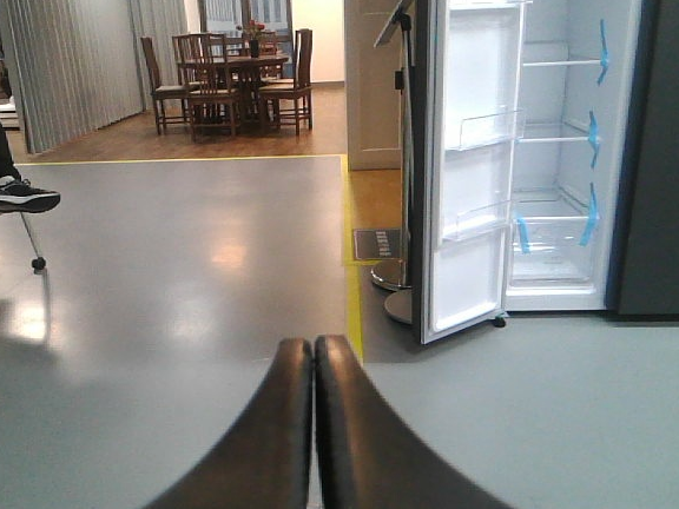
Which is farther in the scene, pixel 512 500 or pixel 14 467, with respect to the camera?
pixel 14 467

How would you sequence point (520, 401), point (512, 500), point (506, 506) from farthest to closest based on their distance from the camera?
point (520, 401)
point (512, 500)
point (506, 506)

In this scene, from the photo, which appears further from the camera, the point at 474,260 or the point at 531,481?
the point at 474,260

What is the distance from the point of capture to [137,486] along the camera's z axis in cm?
140.7

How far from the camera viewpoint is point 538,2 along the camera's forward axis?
2.189 metres

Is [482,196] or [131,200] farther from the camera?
[131,200]

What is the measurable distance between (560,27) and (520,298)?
1041 mm

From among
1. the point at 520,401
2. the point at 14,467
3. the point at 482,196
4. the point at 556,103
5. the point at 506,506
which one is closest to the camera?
the point at 506,506

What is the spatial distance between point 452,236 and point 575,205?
75.3 cm

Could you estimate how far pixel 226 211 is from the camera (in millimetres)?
3505

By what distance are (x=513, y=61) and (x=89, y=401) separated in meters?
1.592

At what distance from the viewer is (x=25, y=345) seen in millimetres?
2056

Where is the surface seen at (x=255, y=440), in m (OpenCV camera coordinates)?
(-0.011, 0.025, 0.080)

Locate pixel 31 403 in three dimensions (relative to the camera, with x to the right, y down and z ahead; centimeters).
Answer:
(-92.0, 44.5, 173.2)

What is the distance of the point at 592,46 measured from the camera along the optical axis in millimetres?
2034

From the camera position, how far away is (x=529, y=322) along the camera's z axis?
2075 millimetres

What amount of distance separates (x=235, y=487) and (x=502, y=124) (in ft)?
5.952

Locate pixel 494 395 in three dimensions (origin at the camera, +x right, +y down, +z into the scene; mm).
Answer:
(434, 395, 1690)

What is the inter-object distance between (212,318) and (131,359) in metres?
0.348

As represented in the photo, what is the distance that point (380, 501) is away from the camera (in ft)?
0.212

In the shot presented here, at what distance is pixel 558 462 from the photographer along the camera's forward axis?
1438 mm

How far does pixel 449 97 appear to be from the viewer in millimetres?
1621

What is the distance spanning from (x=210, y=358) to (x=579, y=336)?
1212 millimetres
